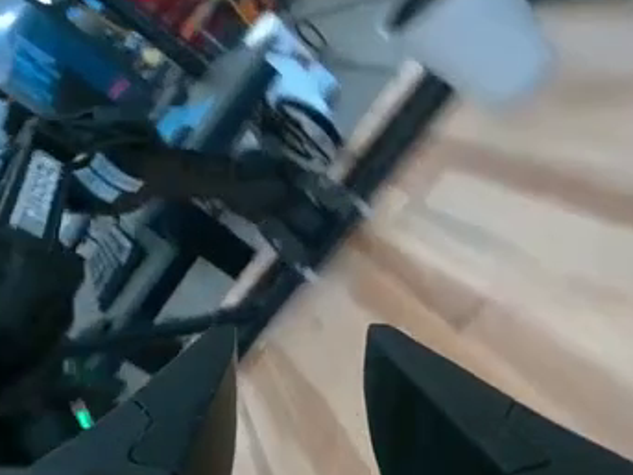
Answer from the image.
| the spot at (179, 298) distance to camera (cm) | 115.1 |
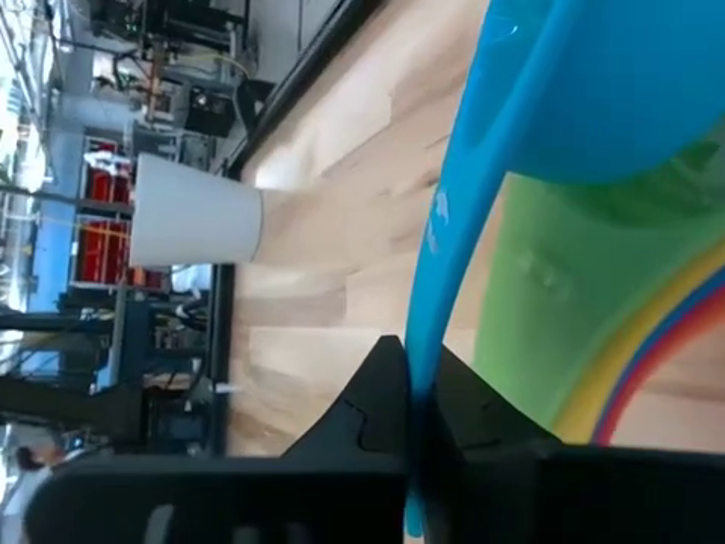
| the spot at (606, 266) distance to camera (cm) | 17.1 |
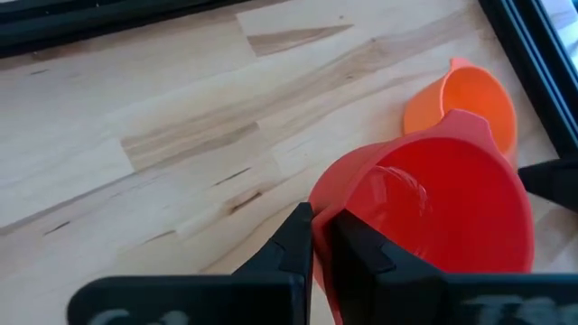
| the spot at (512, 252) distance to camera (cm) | 11.7 |
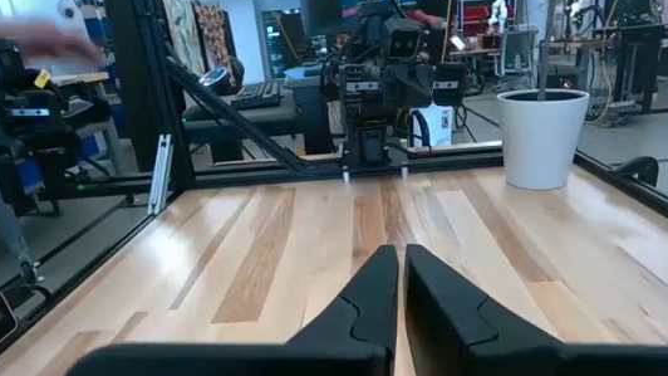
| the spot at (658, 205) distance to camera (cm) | 50.8 |
